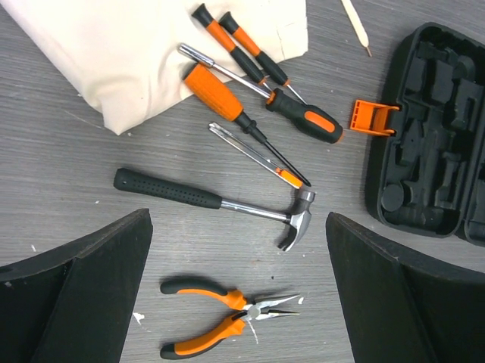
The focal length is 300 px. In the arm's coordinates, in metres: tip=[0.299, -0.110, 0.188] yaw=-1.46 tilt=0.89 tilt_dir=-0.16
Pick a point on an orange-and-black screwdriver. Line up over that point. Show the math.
Orange-and-black screwdriver: pixel (273, 69)
Spot straight below the gripper: (190, 192)
Gap right in the picture ≈ 0.085 m
Gap up in the picture ≈ 0.130 m
Picture right, in the arm's axes = (cos(yaw), sin(yaw)) = (cos(-1.46), sin(-1.46)) = (0.111, -0.994)
Picture up, in the arm's axes = (-sin(yaw), cos(yaw)) = (0.994, 0.111)
Move = gap right · picture right + gap up · picture up = 0.085 · (0.111, -0.994) + 0.130 · (0.994, 0.111) = (0.139, -0.070) m
New position = tip + move = (0.299, -0.110) + (0.139, -0.070) = (0.438, -0.180) m
Distance to move = √(0.139² + (-0.070)²) = 0.156 m
Lined up before the move (within 0.02 m)? 0.156 ≥ 0.02, so no
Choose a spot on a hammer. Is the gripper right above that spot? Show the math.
Hammer: pixel (129, 181)
Spot straight below the gripper: (190, 192)
Gap right in the picture ≈ -0.058 m
Gap up in the picture ≈ 0.012 m
Picture right, in the arm's axes = (cos(yaw), sin(yaw)) = (cos(-1.46), sin(-1.46)) = (0.111, -0.994)
Picture up, in the arm's axes = (-sin(yaw), cos(yaw)) = (0.994, 0.111)
Move = gap right · picture right + gap up · picture up = -0.058 · (0.111, -0.994) + 0.012 · (0.994, 0.111) = (0.005, 0.059) m
New position = tip + move = (0.299, -0.110) + (0.005, 0.059) = (0.304, -0.051) m
Distance to move = √(0.005² + 0.059²) = 0.059 m
Lined up (within 0.02 m)? 0.059 ≥ 0.02, so no
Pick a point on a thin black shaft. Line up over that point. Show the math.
Thin black shaft: pixel (268, 145)
Spot straight below the gripper: (190, 192)
Gap right in the picture ≈ 0.084 m
Gap up in the picture ≈ 0.051 m
Picture right, in the arm's axes = (cos(yaw), sin(yaw)) = (cos(-1.46), sin(-1.46)) = (0.111, -0.994)
Picture up, in the arm's axes = (-sin(yaw), cos(yaw)) = (0.994, 0.111)
Move = gap right · picture right + gap up · picture up = 0.084 · (0.111, -0.994) + 0.051 · (0.994, 0.111) = (0.060, -0.078) m
New position = tip + move = (0.299, -0.110) + (0.060, -0.078) = (0.359, -0.188) m
Distance to move = √(0.060² + (-0.078)²) = 0.098 m
Lined up before the move (within 0.02 m)? 0.098 ≥ 0.02, so no
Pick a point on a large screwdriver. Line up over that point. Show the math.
Large screwdriver: pixel (201, 81)
Spot straight below the gripper: (190, 192)
Gap right in the picture ≈ 0.007 m
Gap up in the picture ≈ 0.109 m
Picture right, in the arm's axes = (cos(yaw), sin(yaw)) = (cos(-1.46), sin(-1.46)) = (0.111, -0.994)
Picture up, in the arm's axes = (-sin(yaw), cos(yaw)) = (0.994, 0.111)
Move = gap right · picture right + gap up · picture up = 0.007 · (0.111, -0.994) + 0.109 · (0.994, 0.111) = (0.109, 0.005) m
New position = tip + move = (0.299, -0.110) + (0.109, 0.005) = (0.408, -0.105) m
Distance to move = √(0.109² + 0.005²) = 0.109 m
Lined up before the move (within 0.02 m)? 0.109 ≥ 0.02, so no
